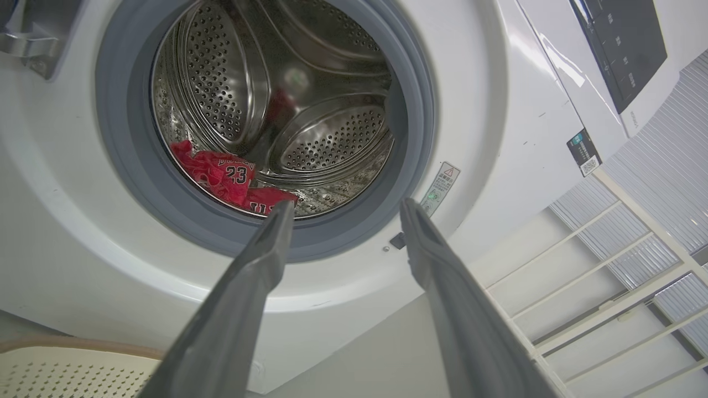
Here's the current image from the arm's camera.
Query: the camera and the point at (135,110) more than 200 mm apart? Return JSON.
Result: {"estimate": true}
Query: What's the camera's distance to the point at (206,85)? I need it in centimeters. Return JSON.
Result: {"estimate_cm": 60.3}
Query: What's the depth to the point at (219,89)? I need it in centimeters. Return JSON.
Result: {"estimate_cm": 61.2}
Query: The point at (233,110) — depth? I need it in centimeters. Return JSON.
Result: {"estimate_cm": 63.5}
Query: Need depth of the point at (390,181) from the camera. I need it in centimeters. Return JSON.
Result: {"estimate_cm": 33.3}
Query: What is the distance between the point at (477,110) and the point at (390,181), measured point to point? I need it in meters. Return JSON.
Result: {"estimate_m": 0.122}
